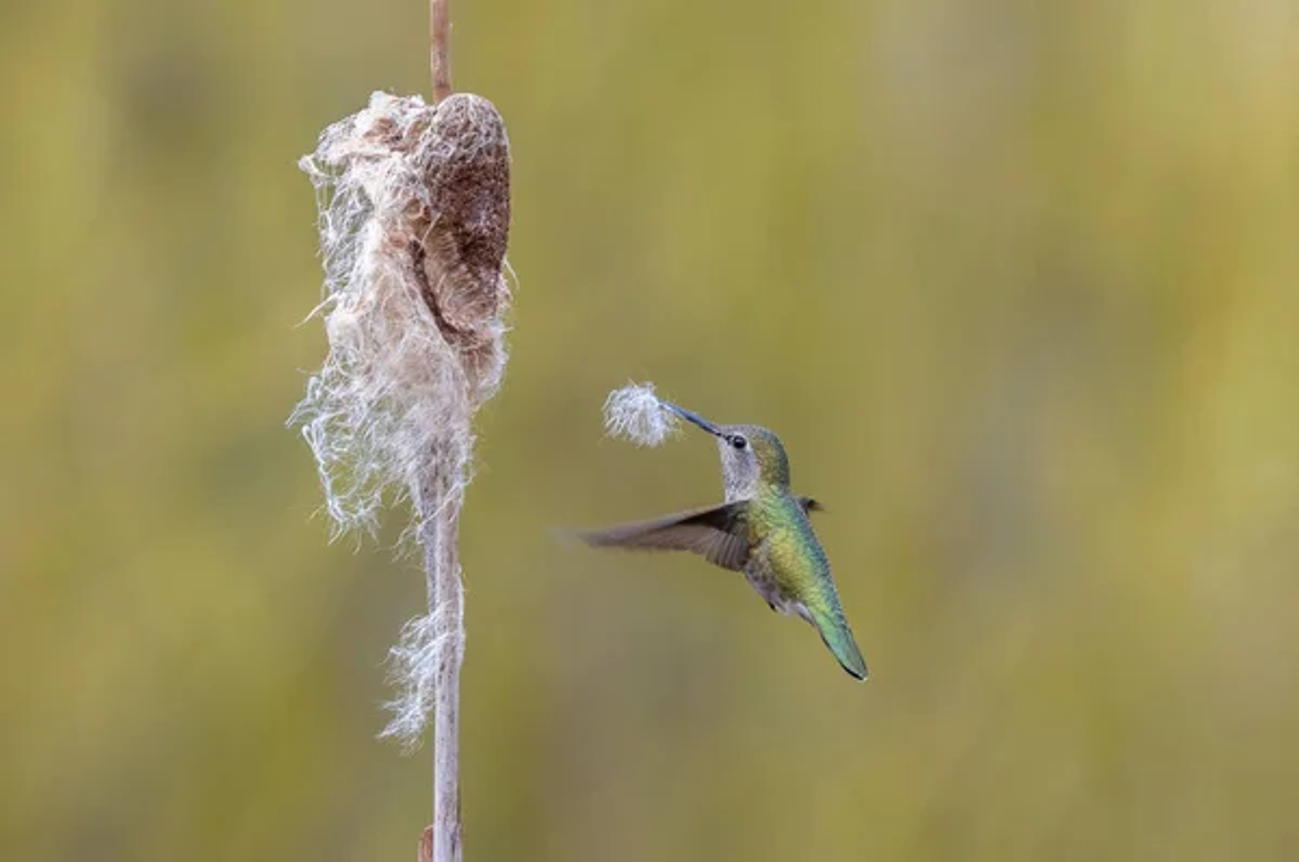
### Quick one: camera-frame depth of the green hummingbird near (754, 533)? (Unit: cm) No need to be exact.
57

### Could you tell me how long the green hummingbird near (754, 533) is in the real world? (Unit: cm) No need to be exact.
10

